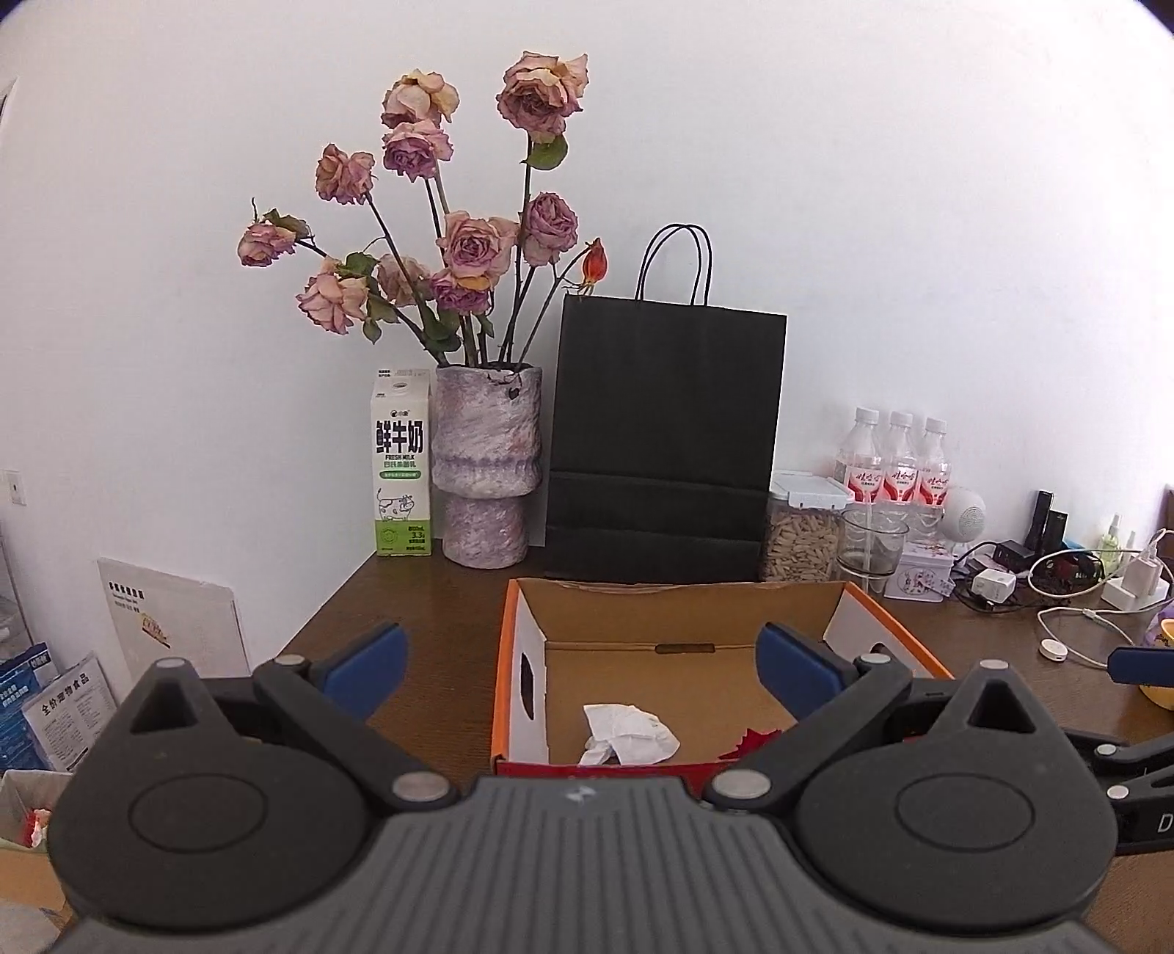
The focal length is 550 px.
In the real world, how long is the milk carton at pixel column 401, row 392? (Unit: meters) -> 0.231 meters
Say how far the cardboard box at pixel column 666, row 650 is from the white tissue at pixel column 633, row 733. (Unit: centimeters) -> 15.3 centimeters
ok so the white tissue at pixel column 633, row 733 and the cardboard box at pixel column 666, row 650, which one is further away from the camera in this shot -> The cardboard box
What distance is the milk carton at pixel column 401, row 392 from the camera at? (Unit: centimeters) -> 62.3 centimeters
